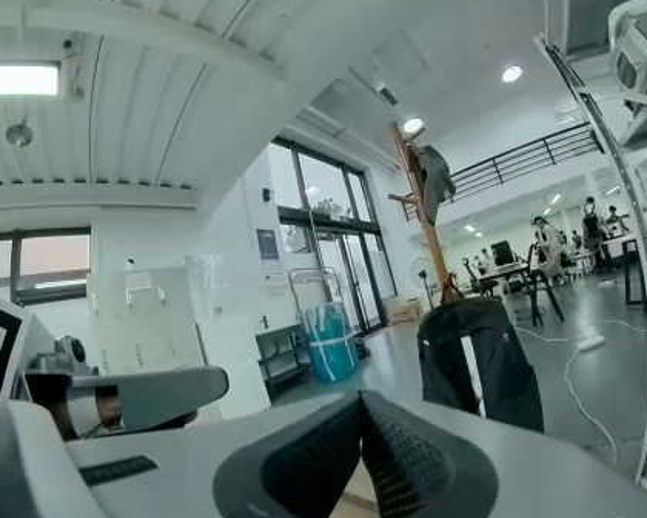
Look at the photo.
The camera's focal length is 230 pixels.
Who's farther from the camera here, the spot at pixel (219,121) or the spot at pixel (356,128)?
The spot at pixel (356,128)

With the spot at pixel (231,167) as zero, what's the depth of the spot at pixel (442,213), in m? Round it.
3.5 meters

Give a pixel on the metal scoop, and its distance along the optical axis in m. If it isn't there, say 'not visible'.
not visible

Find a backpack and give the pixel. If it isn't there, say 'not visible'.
(476,359)

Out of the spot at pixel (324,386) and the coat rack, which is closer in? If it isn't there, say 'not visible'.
The coat rack

